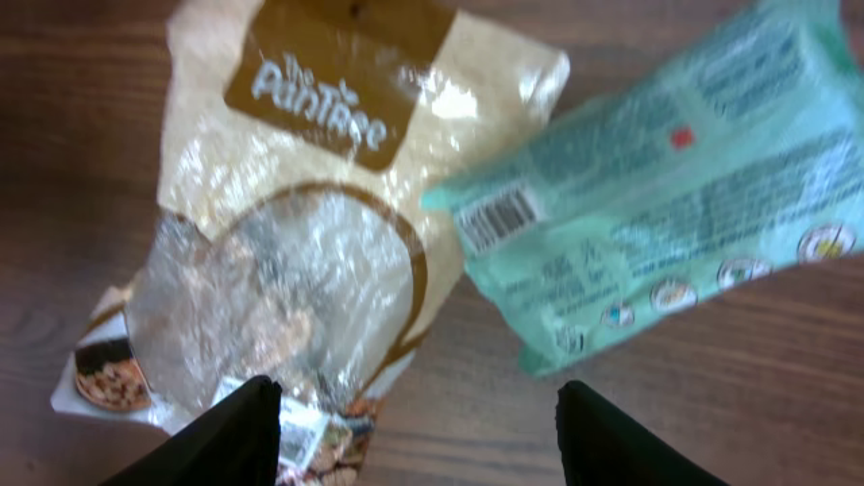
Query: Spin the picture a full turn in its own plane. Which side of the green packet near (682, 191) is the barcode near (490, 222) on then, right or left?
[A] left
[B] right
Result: A
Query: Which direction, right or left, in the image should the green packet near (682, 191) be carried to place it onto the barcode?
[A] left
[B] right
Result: A
